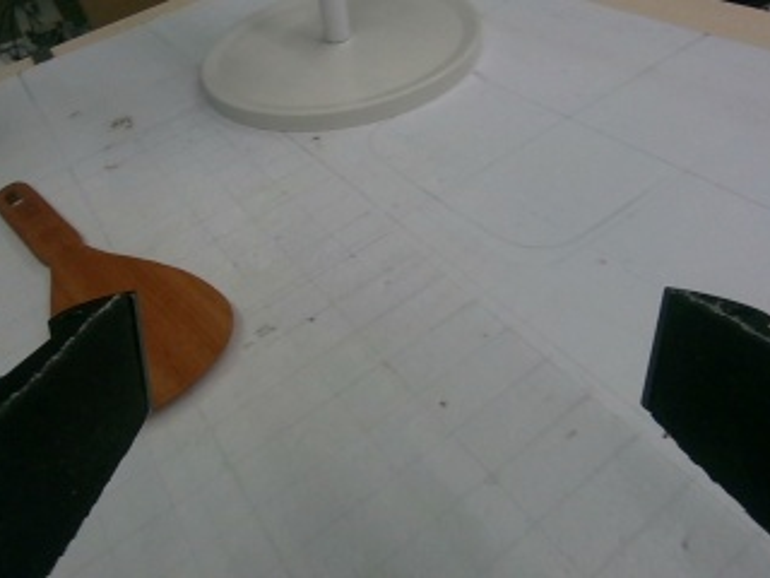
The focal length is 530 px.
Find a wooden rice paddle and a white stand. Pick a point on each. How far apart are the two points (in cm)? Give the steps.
Wooden rice paddle: at (184, 309), depth ≈ 23.7 cm
White stand: at (330, 66), depth ≈ 36.1 cm
Gap in the image plane ≈ 17.5 cm
Depth gap = 36.1 - 23.7 = 12.4 cm
Total distance = √(gap in the image plane² + depth gap²) = √(17.5² + 12.4²) = 21.4 cm
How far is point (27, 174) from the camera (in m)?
0.35
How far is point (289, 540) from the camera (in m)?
0.17
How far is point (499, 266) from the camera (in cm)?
23.3
